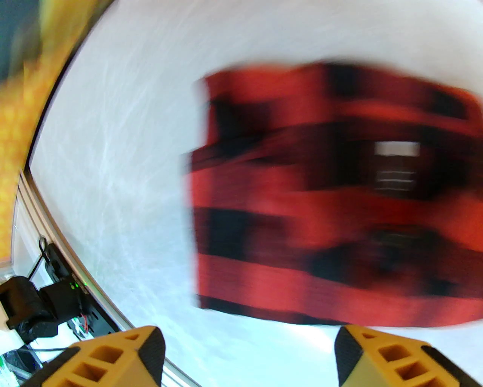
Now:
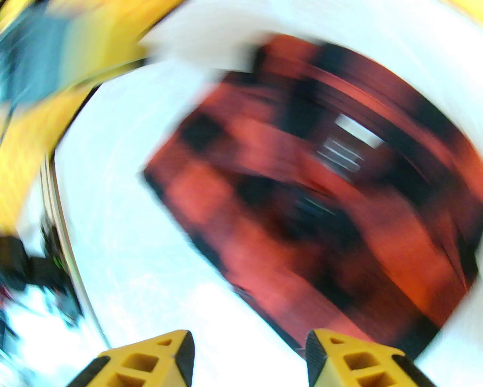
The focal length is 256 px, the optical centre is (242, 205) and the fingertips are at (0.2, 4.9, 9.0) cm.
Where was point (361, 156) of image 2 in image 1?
[412, 170]
